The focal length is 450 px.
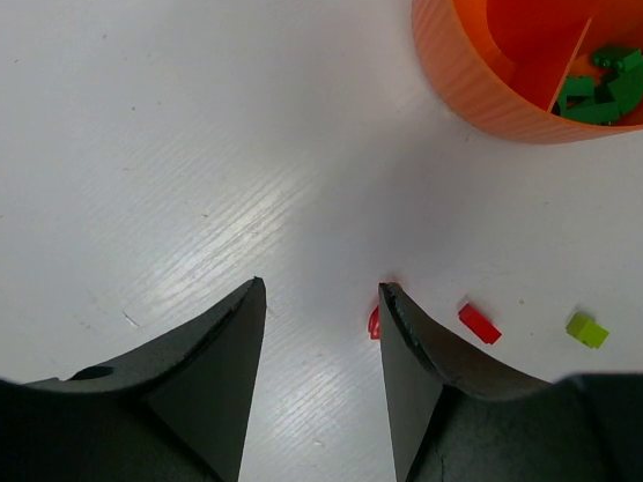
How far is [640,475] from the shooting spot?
0.029 meters

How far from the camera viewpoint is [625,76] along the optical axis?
0.228 m

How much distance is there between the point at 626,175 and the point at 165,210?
0.290 metres

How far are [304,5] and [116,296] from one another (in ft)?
0.696

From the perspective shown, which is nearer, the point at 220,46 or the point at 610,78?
the point at 610,78

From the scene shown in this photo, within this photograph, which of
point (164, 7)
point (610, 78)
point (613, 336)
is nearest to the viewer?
point (610, 78)

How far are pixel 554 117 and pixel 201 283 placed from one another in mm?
214

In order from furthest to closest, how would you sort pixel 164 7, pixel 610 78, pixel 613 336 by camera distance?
pixel 613 336 → pixel 164 7 → pixel 610 78

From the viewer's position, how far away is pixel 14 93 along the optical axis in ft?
0.897

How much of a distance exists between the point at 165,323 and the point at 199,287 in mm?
32

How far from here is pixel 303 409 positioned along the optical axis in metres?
0.294

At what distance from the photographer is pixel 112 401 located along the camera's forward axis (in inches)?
2.11

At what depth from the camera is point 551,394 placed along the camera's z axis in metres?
0.038

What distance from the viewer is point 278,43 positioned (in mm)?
270

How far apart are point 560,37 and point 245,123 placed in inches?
6.81

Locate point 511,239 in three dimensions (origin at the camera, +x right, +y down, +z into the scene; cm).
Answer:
(12.1, -0.1, 28.2)

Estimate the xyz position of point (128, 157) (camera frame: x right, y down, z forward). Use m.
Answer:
(-0.117, -0.051, 0.277)

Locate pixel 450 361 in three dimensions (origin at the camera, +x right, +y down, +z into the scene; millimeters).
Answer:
(23, 22, 81)

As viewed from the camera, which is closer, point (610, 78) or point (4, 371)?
point (610, 78)

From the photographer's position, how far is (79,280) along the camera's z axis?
0.286 metres

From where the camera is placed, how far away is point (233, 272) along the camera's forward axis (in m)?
0.285

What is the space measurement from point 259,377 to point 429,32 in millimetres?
223
